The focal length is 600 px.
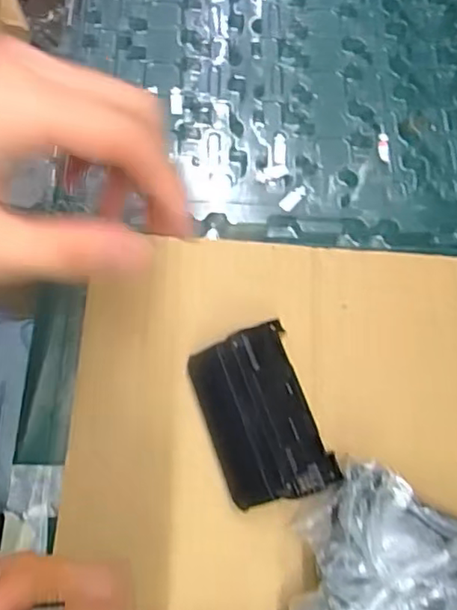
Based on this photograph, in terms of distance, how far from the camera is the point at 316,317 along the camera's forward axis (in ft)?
0.98

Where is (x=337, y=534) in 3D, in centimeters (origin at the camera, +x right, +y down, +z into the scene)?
(4.3, 9.1, 26.0)

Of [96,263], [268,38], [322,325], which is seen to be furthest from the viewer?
[268,38]

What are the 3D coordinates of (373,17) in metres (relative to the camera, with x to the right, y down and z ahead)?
(0.089, -0.177, 0.355)

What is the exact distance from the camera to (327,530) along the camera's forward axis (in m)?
0.27

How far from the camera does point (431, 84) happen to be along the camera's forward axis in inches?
13.52

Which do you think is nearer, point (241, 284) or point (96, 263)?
point (96, 263)

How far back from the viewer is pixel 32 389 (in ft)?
0.92

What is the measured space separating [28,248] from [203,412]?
0.12 m

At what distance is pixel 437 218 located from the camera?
1.034 feet

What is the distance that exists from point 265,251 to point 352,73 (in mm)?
125

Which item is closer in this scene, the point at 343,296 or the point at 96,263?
the point at 96,263

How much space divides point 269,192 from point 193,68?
3.42 inches

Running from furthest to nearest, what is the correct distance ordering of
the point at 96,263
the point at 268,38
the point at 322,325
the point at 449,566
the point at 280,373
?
the point at 268,38, the point at 322,325, the point at 280,373, the point at 449,566, the point at 96,263

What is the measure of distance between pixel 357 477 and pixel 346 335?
69 mm

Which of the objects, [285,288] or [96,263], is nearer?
[96,263]

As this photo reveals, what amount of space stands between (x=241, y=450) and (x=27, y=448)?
0.315 feet

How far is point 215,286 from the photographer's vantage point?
295mm

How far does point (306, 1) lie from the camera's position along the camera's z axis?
0.35m

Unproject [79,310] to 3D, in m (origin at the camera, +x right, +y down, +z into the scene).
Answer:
(-0.071, 0.002, 0.285)

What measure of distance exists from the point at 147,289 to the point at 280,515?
11.5 centimetres

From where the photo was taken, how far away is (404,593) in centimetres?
23.7

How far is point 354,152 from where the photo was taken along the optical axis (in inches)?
12.91
